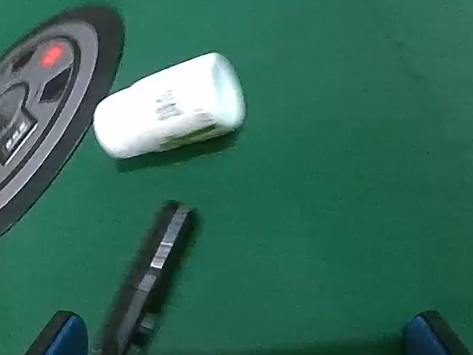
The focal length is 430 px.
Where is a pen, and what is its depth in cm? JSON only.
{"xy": [145, 302], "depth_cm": 14.1}
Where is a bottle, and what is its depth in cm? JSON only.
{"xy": [170, 106], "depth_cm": 15.4}
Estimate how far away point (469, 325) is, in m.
0.106
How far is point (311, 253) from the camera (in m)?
0.138
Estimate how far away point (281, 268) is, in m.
0.139
